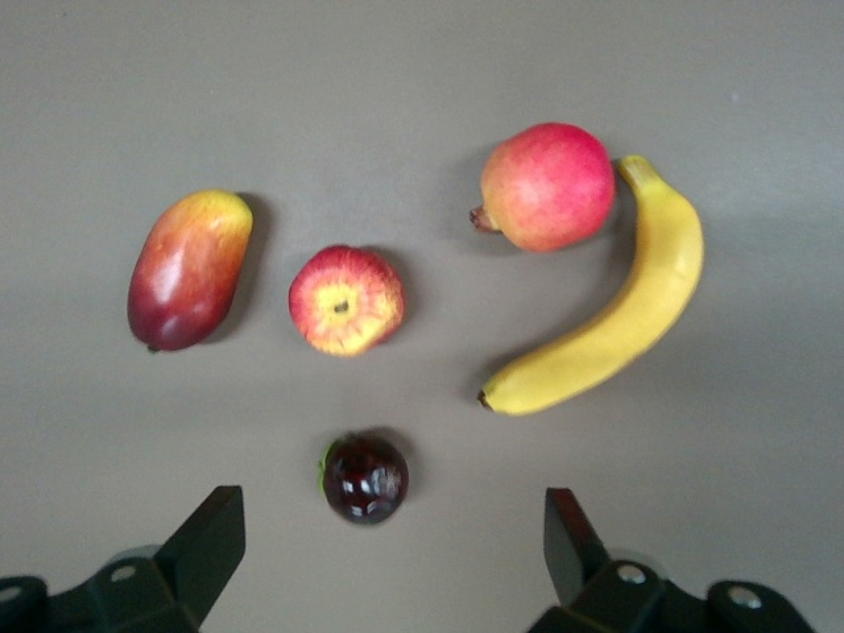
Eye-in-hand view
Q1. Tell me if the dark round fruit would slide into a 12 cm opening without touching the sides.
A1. Yes

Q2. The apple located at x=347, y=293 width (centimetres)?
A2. 6.9

